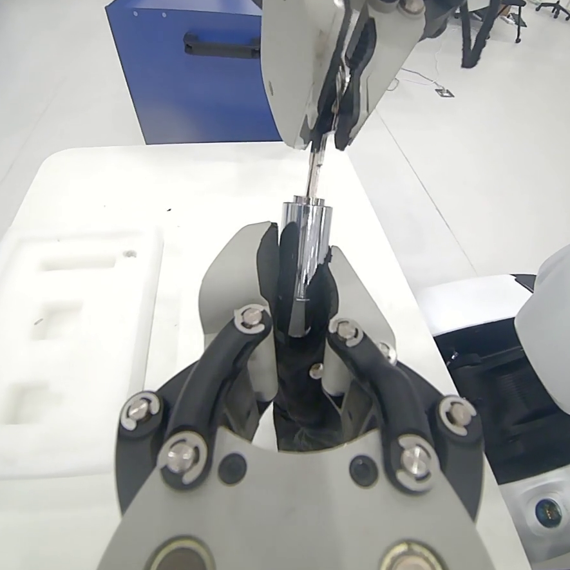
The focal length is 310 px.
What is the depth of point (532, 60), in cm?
304.1
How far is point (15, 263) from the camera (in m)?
0.392
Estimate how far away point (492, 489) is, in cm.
30.7
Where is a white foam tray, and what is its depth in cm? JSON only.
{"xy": [47, 357], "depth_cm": 32.5}
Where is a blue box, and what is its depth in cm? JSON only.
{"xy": [187, 35], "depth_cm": 53.7}
